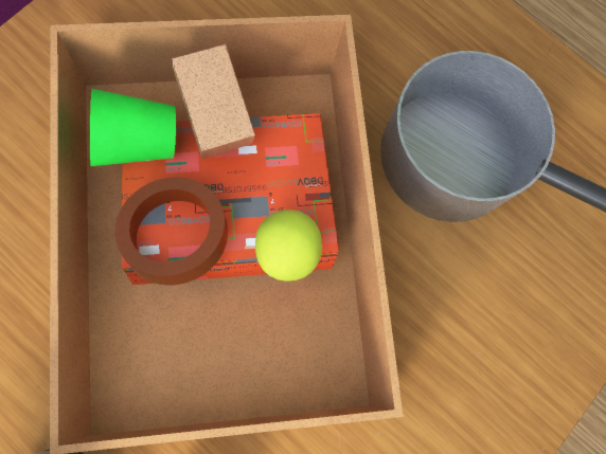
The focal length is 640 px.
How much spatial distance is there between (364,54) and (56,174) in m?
0.395

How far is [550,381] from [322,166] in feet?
1.132

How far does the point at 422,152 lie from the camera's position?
2.467ft

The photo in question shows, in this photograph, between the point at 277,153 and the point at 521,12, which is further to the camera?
the point at 521,12

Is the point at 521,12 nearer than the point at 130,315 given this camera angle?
No

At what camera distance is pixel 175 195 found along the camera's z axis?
62.6 centimetres

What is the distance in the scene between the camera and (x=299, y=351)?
26.93 inches

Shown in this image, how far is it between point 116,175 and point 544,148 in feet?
1.543

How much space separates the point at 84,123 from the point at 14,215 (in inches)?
4.97

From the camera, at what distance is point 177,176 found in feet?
2.137

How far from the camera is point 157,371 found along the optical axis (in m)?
0.666

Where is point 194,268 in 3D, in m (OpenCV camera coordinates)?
(-0.099, 0.037, 0.580)

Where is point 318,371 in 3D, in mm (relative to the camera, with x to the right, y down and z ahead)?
(16, 154, 681)

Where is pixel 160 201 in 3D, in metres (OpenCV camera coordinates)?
(-0.141, -0.025, 0.630)

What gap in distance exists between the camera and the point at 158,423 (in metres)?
0.654

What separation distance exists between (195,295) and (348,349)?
174 millimetres

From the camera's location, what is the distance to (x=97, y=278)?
2.242 feet

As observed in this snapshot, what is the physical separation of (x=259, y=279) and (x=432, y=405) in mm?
230

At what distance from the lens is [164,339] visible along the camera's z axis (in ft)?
2.213

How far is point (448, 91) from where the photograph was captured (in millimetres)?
771
